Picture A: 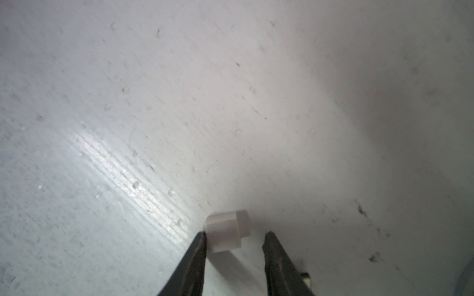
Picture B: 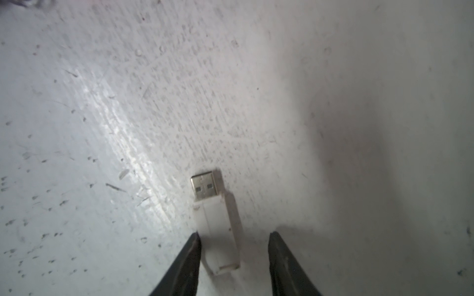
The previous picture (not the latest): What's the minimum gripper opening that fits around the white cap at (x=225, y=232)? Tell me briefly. About 2.5 cm, judging by the image.
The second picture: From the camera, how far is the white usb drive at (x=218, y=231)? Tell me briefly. 9.2 cm from the camera.
